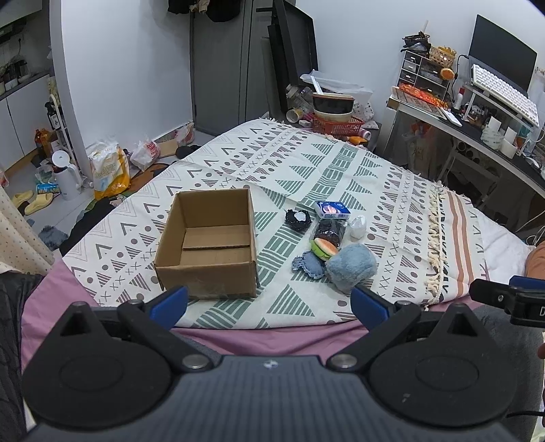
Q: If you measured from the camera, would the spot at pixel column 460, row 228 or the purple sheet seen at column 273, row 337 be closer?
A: The purple sheet seen at column 273, row 337
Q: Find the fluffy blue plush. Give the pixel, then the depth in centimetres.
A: column 353, row 267, 40.4 cm
